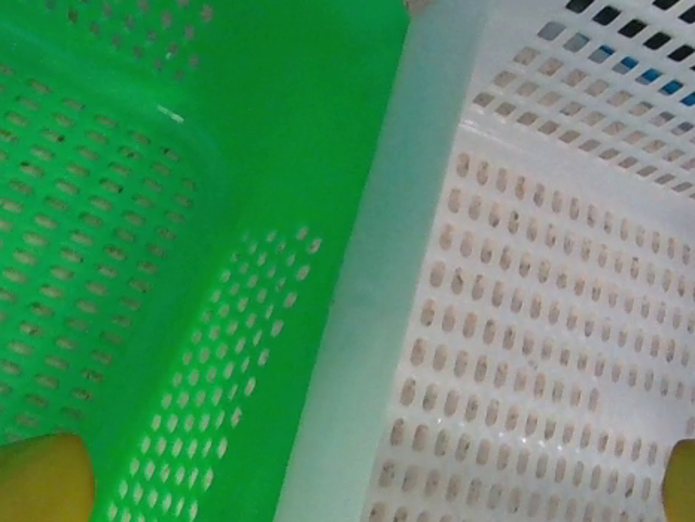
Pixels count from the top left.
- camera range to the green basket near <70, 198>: 19.5 cm.
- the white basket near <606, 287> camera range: 25.5 cm.
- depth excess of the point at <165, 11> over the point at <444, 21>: 5.2 cm.
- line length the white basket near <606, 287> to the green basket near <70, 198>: 21.9 cm.
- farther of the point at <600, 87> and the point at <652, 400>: The point at <652, 400>.
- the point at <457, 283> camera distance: 23.5 cm.
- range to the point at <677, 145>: 23.1 cm.
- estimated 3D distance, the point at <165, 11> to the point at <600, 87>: 15.4 cm.
